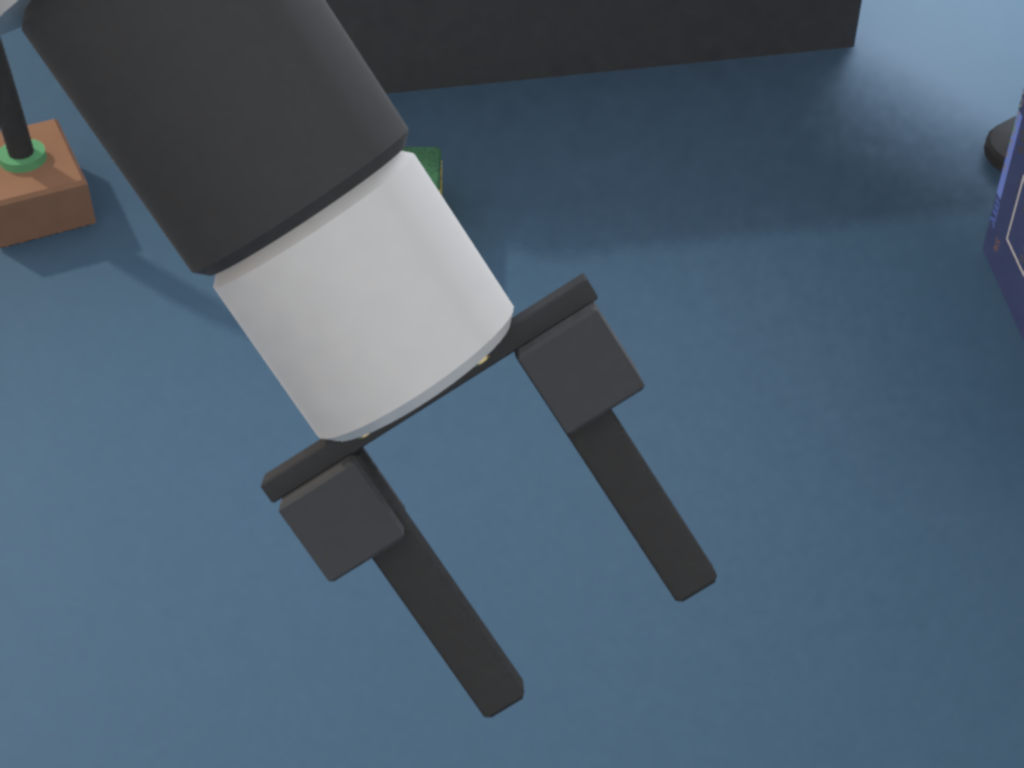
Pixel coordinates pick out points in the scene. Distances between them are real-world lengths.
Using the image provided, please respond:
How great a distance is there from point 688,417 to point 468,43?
302 millimetres

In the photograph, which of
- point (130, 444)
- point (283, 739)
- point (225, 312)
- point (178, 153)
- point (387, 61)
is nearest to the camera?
point (178, 153)

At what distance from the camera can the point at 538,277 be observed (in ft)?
2.679

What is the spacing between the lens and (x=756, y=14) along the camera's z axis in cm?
95.1

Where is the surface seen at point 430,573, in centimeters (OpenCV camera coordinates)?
(-2.1, 4.9, 41.7)

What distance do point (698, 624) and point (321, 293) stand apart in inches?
12.91

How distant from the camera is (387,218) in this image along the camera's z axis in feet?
1.231

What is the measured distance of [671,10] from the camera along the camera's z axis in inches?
36.94

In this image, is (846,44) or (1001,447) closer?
(1001,447)

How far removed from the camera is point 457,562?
0.677 meters

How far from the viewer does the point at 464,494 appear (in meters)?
0.706

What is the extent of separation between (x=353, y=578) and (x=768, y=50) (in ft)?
1.536

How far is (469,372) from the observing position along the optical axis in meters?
0.405

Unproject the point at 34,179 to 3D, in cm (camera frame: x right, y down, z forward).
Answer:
(-24.7, -10.6, 82.8)

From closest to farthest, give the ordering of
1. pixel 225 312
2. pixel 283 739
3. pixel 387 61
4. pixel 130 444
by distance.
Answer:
pixel 283 739
pixel 130 444
pixel 225 312
pixel 387 61

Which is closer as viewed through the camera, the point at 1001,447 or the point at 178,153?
the point at 178,153

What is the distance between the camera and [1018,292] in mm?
784

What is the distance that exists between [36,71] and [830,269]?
1.591ft

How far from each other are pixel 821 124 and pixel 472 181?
207 millimetres

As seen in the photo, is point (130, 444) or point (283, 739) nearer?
point (283, 739)

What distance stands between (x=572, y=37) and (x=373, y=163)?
58.8 centimetres

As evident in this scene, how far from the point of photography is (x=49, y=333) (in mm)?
784

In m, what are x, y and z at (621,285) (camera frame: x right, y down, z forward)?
(0.056, -0.050, 0.812)
